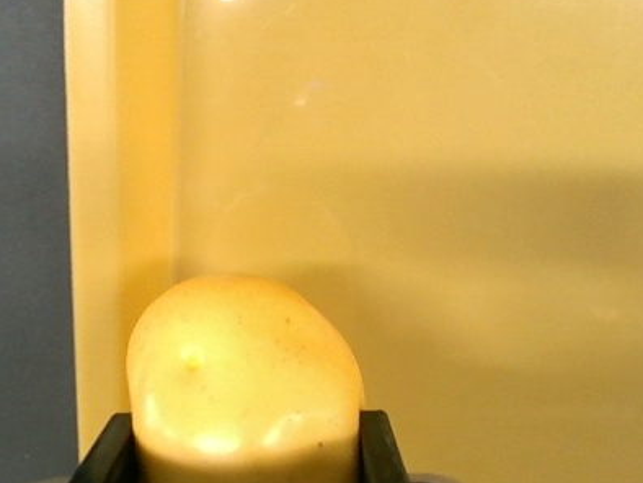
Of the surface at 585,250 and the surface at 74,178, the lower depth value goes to the surface at 74,178.
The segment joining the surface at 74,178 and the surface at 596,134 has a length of 15.0 cm.
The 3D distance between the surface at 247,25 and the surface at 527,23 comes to 8.0 cm.
